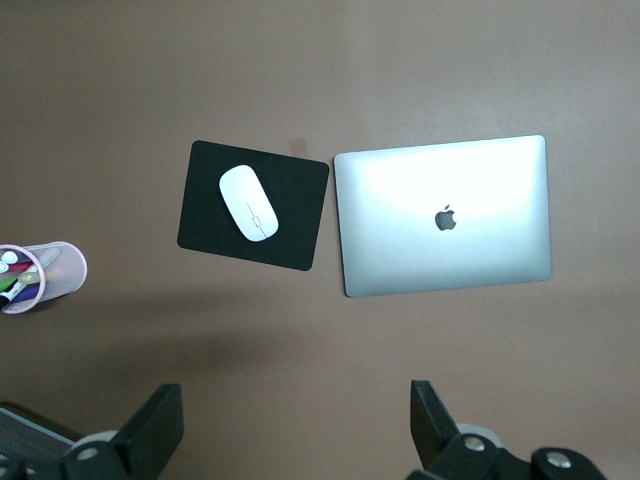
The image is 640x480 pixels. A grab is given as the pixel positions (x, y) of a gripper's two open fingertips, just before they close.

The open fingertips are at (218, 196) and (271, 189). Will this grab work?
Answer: Yes

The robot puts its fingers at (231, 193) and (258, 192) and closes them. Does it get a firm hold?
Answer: No

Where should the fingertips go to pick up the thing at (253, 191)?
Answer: [[227, 215], [273, 192]]

